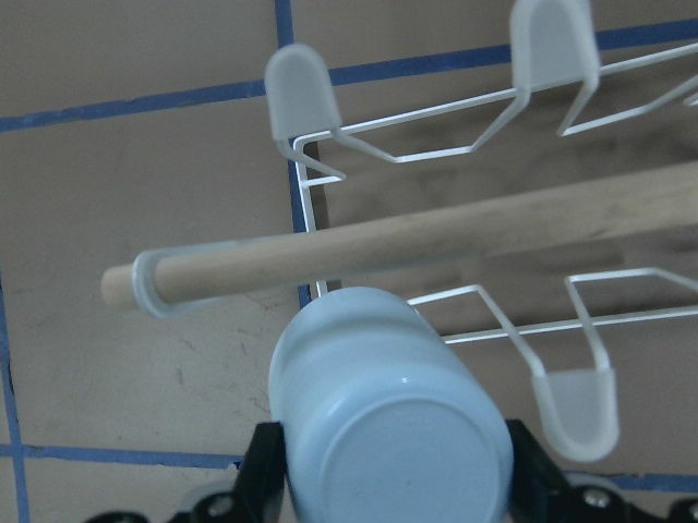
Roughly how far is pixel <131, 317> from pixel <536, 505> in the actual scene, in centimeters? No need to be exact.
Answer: Straight-line distance, pixel <131, 317> to pixel <536, 505>: 30 centimetres.
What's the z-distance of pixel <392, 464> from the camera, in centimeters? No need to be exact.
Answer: The distance between the lens and pixel <392, 464> is 12 centimetres.
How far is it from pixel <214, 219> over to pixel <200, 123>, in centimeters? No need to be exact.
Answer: Straight-line distance, pixel <214, 219> to pixel <200, 123>: 6 centimetres.
